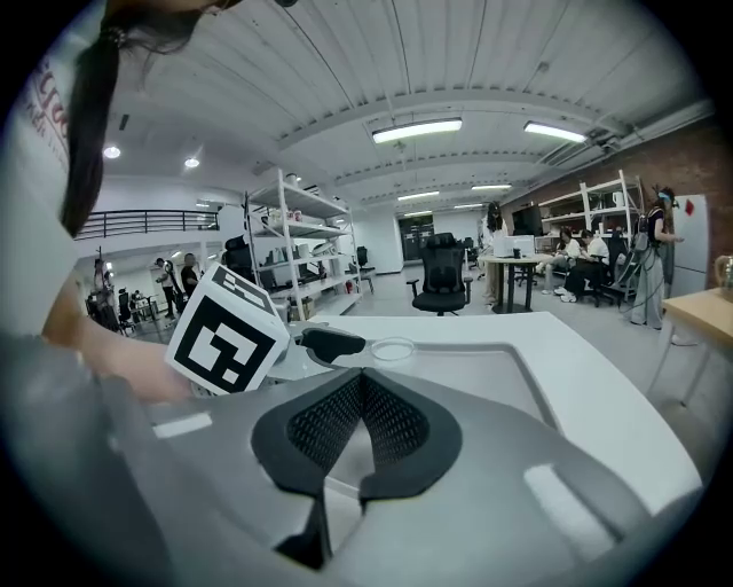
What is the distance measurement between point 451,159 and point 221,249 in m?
8.263

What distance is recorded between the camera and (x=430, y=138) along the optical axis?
2211 millimetres

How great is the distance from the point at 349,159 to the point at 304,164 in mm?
857

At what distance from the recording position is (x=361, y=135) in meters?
2.093

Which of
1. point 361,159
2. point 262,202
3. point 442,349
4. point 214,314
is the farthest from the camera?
point 361,159

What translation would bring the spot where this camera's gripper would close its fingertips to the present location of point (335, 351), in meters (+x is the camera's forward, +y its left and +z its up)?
(0.100, 0.033, -0.021)

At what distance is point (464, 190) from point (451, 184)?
0.458 m

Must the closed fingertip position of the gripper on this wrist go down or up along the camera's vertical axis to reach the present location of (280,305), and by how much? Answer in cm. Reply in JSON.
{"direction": "up", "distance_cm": 3.9}

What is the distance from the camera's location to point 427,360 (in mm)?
266

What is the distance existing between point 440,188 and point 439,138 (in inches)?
96.17

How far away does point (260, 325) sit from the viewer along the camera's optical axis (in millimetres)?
100

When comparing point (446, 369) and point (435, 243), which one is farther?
point (435, 243)

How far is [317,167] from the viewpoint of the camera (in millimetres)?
2871

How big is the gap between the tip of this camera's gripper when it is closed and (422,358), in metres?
0.205

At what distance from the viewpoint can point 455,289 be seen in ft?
5.539

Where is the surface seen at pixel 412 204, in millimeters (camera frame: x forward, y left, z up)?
(4647, -1321, 2528)

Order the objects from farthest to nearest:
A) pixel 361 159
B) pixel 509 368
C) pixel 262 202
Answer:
pixel 361 159 > pixel 262 202 > pixel 509 368

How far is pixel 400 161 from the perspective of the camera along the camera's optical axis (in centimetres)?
299.2

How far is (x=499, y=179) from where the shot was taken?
3.728m

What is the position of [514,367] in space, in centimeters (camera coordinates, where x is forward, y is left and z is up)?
(19.4, -21.3, -11.0)

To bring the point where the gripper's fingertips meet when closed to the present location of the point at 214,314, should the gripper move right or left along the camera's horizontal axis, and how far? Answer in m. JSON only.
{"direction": "left", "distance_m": 0.089}

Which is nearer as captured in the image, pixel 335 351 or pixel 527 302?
pixel 335 351

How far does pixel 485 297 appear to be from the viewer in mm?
2533

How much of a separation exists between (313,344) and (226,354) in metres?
0.113

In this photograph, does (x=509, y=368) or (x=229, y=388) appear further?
(x=509, y=368)

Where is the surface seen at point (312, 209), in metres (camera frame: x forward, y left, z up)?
(2.397, 0.831, 1.237)

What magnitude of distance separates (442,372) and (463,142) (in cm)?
377.0
